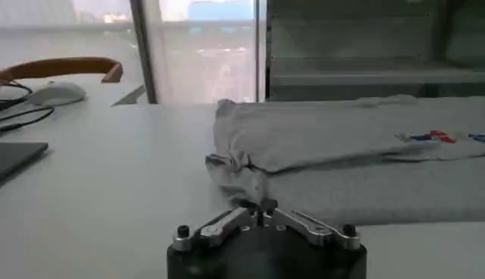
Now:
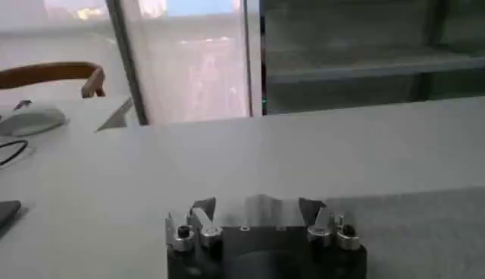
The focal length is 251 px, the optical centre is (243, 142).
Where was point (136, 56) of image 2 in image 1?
[153, 56]
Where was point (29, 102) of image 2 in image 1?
[55, 84]
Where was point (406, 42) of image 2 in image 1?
[412, 56]
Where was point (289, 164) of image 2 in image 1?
[272, 134]
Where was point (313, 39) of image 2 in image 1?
[321, 48]
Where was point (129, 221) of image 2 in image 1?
[132, 163]
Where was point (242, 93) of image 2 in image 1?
[250, 97]
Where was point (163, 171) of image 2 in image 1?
[164, 134]
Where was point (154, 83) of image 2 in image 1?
[168, 82]
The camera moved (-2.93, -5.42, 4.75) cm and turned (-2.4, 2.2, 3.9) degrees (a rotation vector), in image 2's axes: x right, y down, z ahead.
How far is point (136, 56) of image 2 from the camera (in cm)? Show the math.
Same point in image 1: (153, 56)
Lens distortion: small
With the camera's turn undone = (153, 56) rotated by (2.4, -2.2, -3.9) degrees = (134, 50)
Parallax in y = 50 - 56 = -6 px, too small to triangulate
Estimated depth ≈ 144.7 cm
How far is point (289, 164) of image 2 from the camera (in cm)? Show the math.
Same point in image 1: (272, 134)
Lens distortion: small
With the camera's turn undone = (272, 134) rotated by (2.4, -2.2, -3.9) degrees = (261, 122)
Parallax in y = 122 - 164 = -42 px
Pixels from centre = 122 - 142 = -20 px
Depth = (focal length × move down - pixels from centre × move ahead) / parallax = (251 × (-5.42) - (-20) × 4.75) / (-42) = (-1360.42 - (-95)) / (-42) = -1265.42 / (-42) = 30.1 cm
